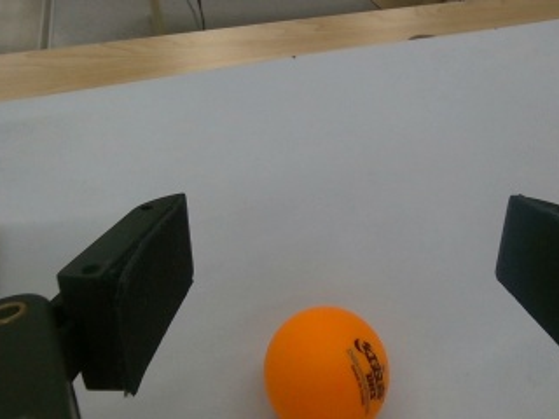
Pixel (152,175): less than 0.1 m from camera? No.
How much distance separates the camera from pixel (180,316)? 0.156 m.
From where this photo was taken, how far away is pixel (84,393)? 0.130 m.
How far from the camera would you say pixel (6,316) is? 0.067 m.
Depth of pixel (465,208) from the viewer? 0.195 m.
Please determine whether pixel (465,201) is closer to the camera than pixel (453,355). No.
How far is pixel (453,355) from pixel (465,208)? 0.082 m.
